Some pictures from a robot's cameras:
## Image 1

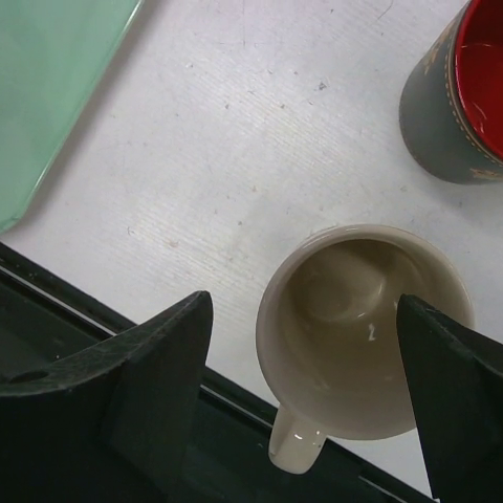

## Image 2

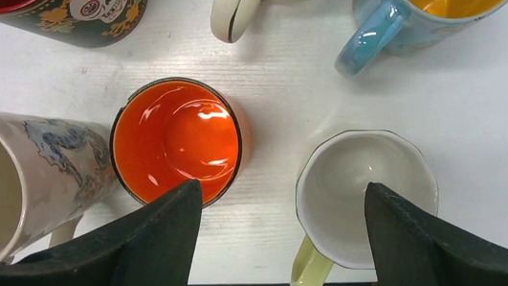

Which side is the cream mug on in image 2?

Left

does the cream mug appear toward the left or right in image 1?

Right

